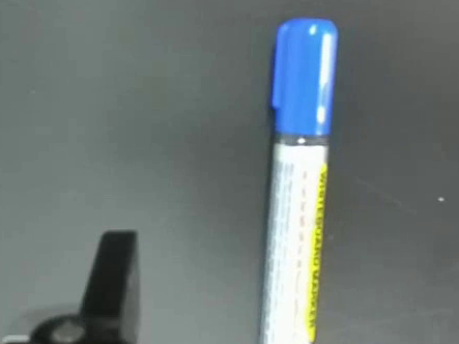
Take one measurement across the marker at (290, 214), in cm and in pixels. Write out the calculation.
Real size ≈ 1.8 cm
Opposite edges: (268, 213), (323, 217)
Size in pixels = √((323 - 268)² + (217 - 213)²) = 55 px
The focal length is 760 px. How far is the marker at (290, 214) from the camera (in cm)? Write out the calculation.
Distance from the camera = focal length · real size / size in pixels = 760 · 1.8 / 55 = 24.9 cm
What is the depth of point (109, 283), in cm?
13.3
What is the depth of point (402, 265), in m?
0.260
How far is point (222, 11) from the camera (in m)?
0.253
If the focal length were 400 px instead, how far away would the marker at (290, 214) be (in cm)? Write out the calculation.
Distance from the camera = focal length · real size / size in pixels = 400 · 1.8 / 55 = 13.1 cm
